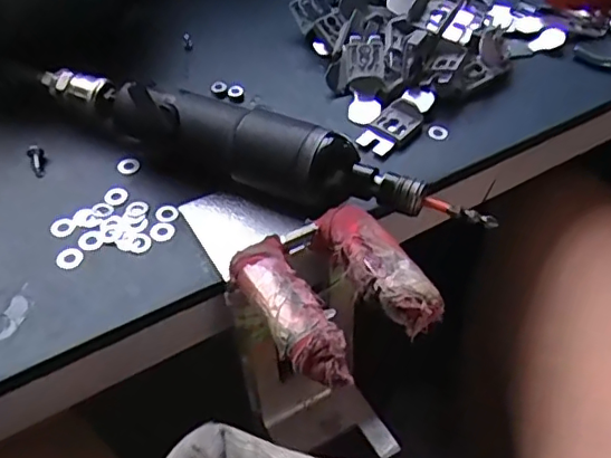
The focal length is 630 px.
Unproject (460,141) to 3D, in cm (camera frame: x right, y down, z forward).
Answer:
(9.7, -5.5, 38.9)

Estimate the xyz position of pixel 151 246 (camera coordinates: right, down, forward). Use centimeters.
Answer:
(-7.9, 0.9, 32.8)

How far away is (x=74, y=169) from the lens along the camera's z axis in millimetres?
367

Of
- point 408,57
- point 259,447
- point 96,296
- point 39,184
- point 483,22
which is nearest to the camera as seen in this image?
point 259,447

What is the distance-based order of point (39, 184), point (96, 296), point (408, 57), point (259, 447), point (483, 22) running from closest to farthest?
point (259, 447) → point (96, 296) → point (39, 184) → point (408, 57) → point (483, 22)

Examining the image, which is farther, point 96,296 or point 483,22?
point 483,22

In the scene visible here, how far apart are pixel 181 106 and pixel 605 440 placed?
336 millimetres

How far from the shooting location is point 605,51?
1.480 feet

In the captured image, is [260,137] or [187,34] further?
[187,34]

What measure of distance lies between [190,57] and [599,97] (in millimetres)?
283

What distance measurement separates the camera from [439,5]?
41.2 centimetres

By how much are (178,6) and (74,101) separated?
0.142 m

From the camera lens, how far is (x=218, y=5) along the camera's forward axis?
1.544 ft

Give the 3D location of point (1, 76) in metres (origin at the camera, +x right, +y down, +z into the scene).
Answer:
(-0.188, -0.095, 0.401)

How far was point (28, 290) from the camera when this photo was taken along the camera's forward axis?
1.014 feet

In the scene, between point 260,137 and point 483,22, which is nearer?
point 260,137

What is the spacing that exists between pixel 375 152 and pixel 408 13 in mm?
113

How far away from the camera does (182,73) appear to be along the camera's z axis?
42.8 cm

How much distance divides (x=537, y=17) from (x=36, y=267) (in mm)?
393

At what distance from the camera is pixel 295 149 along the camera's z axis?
1.032ft

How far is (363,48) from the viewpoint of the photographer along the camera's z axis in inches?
15.99

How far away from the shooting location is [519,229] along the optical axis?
463 mm

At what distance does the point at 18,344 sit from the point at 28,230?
6.9cm
